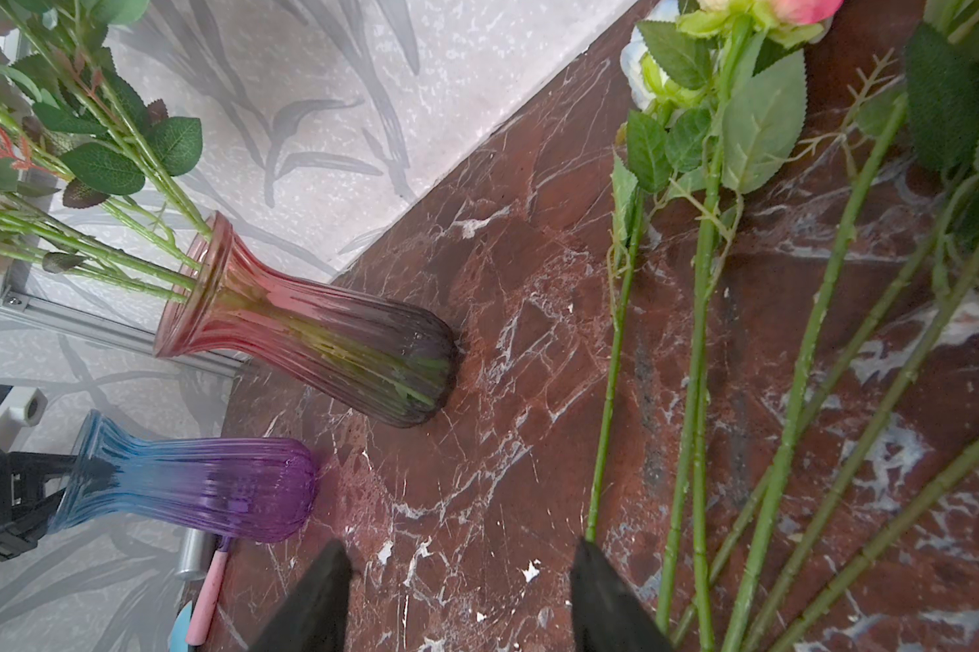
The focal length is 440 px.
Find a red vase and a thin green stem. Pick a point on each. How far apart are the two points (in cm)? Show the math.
Red vase: pixel (366, 348), depth ~ 35.3 cm
Thin green stem: pixel (637, 227), depth ~ 28.8 cm
Difference in the image plane ~ 20.5 cm
Depth difference = 35.3 - 28.8 = 6.5 cm
Total distance = sqrt(difference in the image plane**2 + depth difference**2) = sqrt(20.5**2 + 6.5**2) = 21.5 cm
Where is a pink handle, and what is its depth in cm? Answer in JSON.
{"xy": [208, 600], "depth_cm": 59.5}
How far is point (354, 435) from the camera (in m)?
0.487
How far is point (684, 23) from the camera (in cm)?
25.3
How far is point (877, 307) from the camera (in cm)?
19.1
